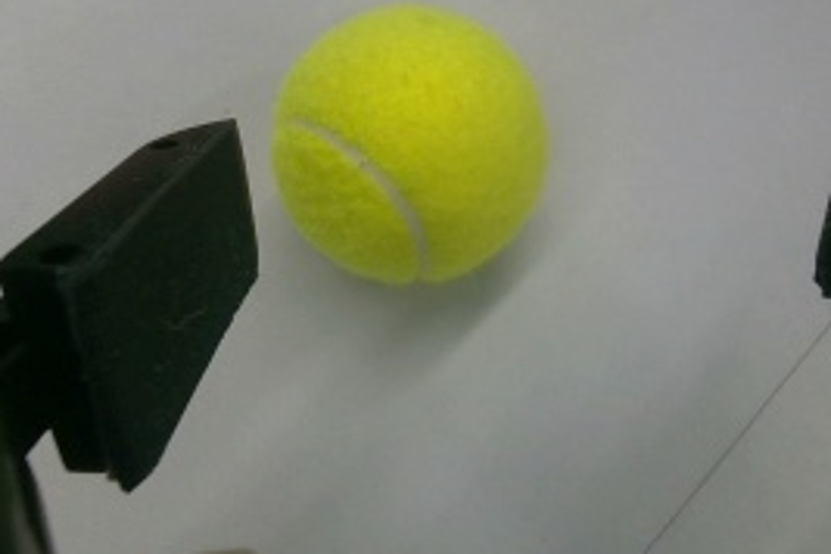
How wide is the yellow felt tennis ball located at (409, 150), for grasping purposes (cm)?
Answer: 6.0 cm
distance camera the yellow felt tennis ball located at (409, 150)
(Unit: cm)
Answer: 13.6 cm
